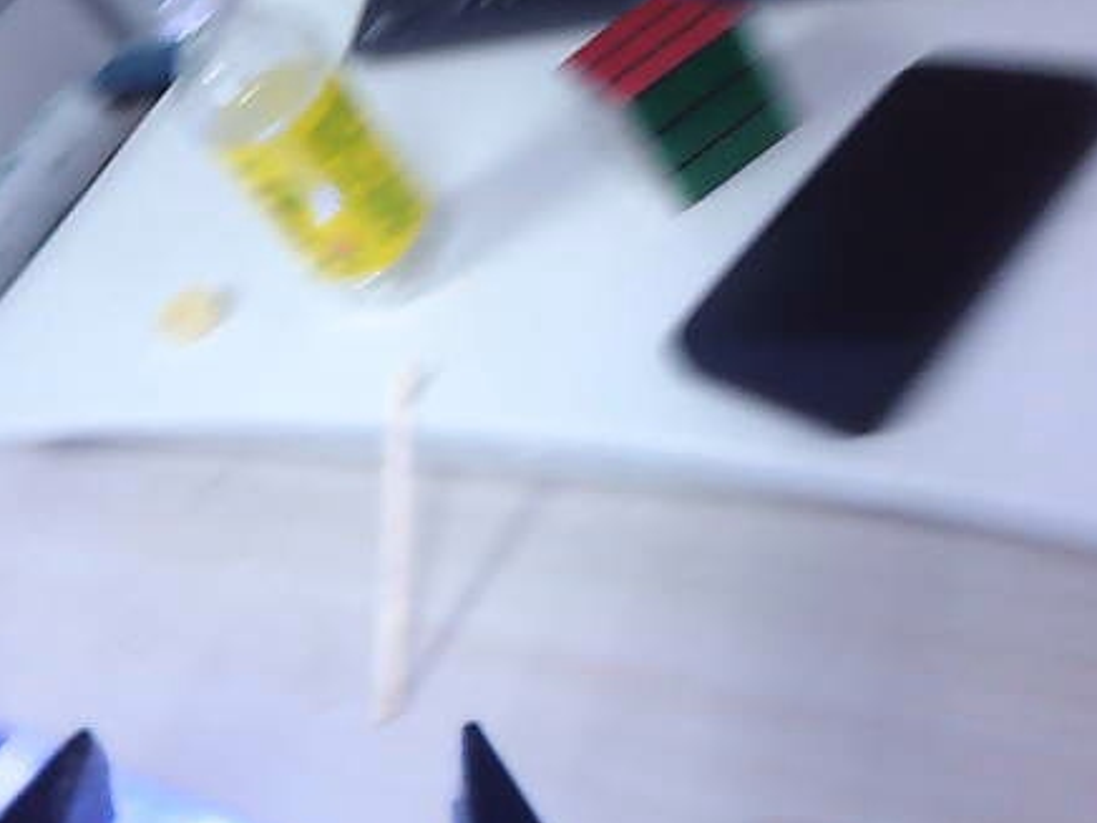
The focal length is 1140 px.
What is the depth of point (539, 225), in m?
0.51
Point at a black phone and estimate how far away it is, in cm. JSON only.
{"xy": [896, 245], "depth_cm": 37.5}
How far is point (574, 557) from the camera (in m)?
0.45
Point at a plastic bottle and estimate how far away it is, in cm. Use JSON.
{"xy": [310, 169], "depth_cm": 47.3}
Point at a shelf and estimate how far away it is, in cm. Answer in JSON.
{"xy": [582, 320], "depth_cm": 44.9}
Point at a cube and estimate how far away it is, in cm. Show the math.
Position in the image: (688, 94)
Edge pixels: (629, 10), (756, 156)
Apparent size = √((756 - 629)² + (156 - 10)²) = 194 px
Real size ≈ 7.9 cm
Distance = focal length × real size / apparent size = 1140 × 7.9 / 194 = 46.4 cm
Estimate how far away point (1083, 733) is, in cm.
31.4
